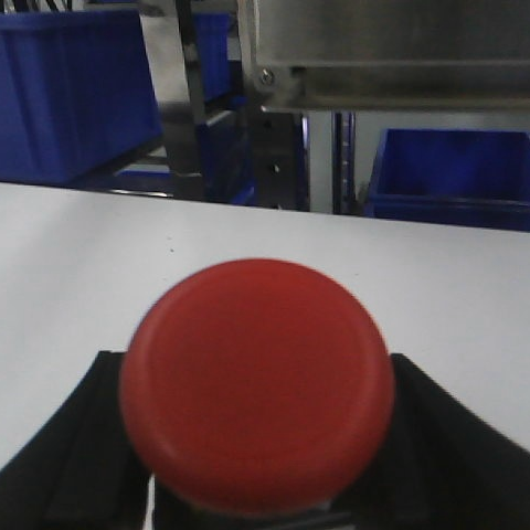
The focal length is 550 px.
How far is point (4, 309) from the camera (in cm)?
36.1
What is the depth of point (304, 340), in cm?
8.6
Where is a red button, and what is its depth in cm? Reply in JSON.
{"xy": [257, 385], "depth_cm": 7.9}
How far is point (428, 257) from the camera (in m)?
0.369
